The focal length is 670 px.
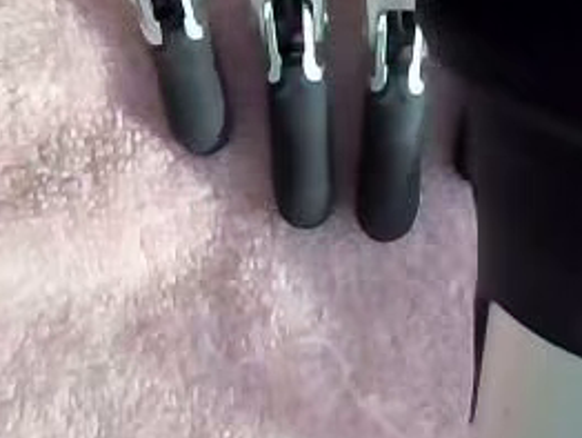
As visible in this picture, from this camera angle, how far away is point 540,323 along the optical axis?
0.062 m

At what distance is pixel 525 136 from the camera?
0.055 m

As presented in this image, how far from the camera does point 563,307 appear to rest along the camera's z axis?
0.195 ft

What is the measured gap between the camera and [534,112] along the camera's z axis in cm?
5.3

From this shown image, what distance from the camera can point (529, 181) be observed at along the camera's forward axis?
0.057 meters

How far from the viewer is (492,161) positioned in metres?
0.059
